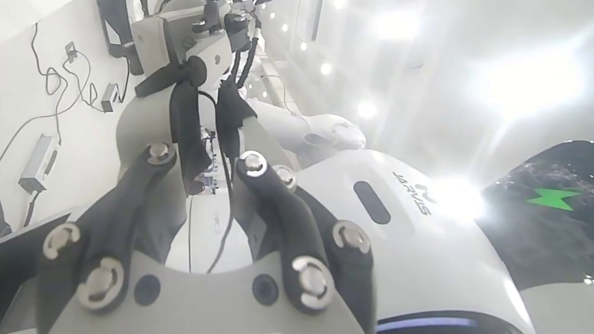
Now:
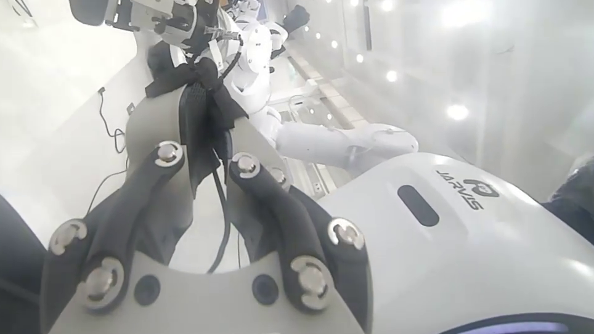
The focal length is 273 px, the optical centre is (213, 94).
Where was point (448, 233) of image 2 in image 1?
[397, 232]
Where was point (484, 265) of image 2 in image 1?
[424, 265]
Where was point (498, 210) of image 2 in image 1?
[439, 216]
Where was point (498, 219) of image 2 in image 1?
[439, 225]
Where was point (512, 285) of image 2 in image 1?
[443, 284]
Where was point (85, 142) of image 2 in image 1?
[6, 76]
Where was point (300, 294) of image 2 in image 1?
on the gripper
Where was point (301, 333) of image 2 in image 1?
on the gripper
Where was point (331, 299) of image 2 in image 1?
on the gripper
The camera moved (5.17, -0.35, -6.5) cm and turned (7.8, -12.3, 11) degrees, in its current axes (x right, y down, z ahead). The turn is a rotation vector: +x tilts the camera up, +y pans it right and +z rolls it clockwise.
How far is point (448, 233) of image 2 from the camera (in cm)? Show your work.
Match in image 1: (397, 232)
Lens distortion: small
Without the rotation = (397, 232) rotated by (-7.8, 12.3, -11) degrees = (559, 263)
Parallax in x = 559 − 448 = 111 px
Pixels from centre = 559 − 213 = 346 px
Depth = (focal length × move right − pixels from centre × move ahead) ÷ parallax = (273 × 5.17 − 346 × (-6.5)) ÷ 111 = (1411.41 − (-2249)) ÷ 111 = 3660.41 ÷ 111 = 33.0 cm
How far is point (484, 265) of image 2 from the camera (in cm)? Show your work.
Match in image 1: (424, 265)
Lens distortion: small
Without the rotation = (424, 265) rotated by (-7.8, 12.3, -11) degrees = (621, 309)
Parallax in x = 621 − 484 = 137 px
Pixels from centre = 621 − 213 = 408 px
Depth = (focal length × move right − pixels from centre × move ahead) ÷ parallax = (273 × 5.17 − 408 × (-6.5)) ÷ 137 = (1411.41 − (-2652)) ÷ 137 = 4063.41 ÷ 137 = 29.7 cm
